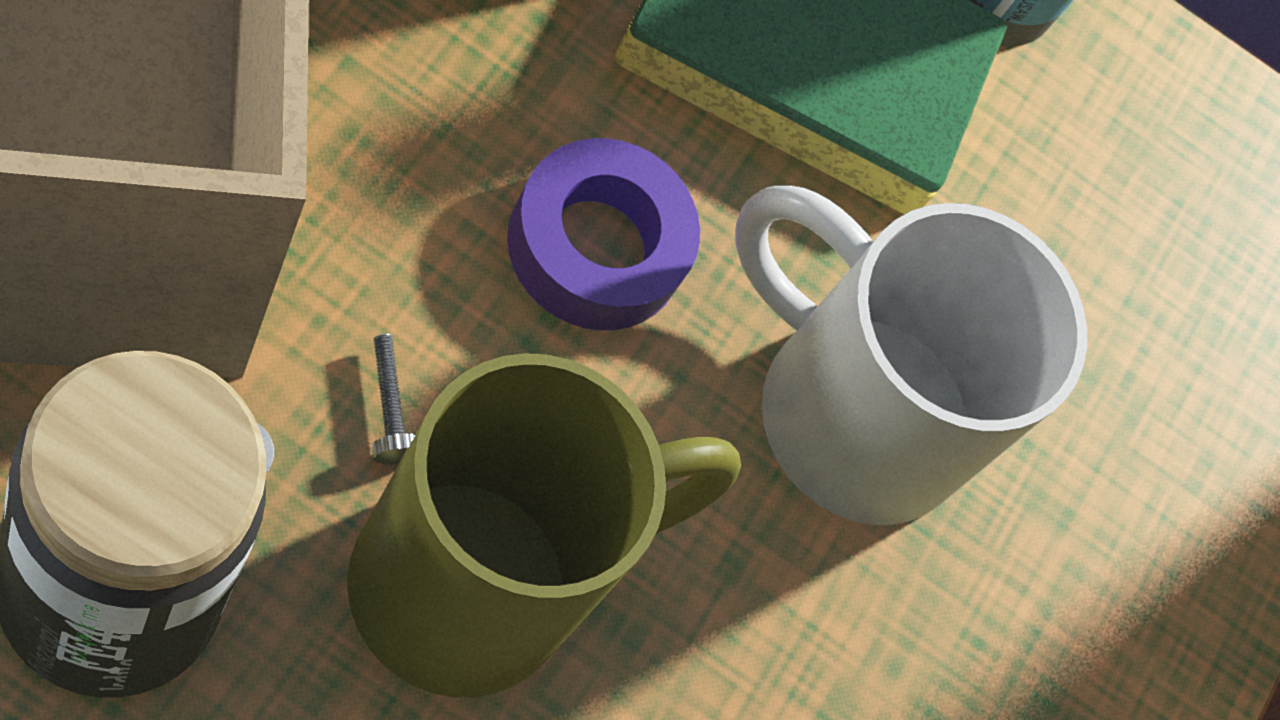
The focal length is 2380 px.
How far away does pixel (966, 368) sit from the point where this was shot?
Answer:
0.75 m
If I'm looking through this camera, how far away is the bolt at pixel (390, 405)?
Answer:
0.70 m
camera to the mug at pixel (525, 513) distance pls
Answer:
0.70 m
Is the jar at pixel (128, 522) less than 1 m from the camera?
Answer:
yes
So how far away from us is pixel (779, 50) in this picture?
Answer:
0.77 m
distance the bolt at pixel (390, 405) and the mug at pixel (525, 513)
Answer:
0.05 m
Does pixel (447, 570) appear deeper in the image than pixel (468, 478)?
Answer:
no
